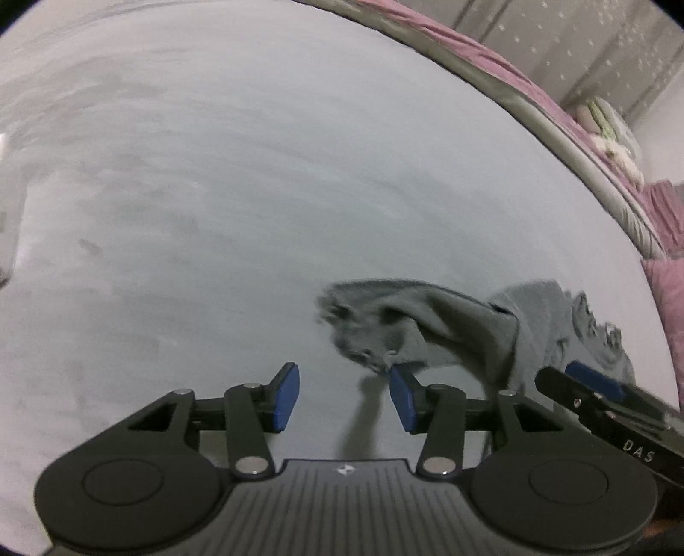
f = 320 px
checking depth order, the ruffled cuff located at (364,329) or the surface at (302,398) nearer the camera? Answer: The surface at (302,398), it seems.
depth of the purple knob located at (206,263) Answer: I can't spot any purple knob.
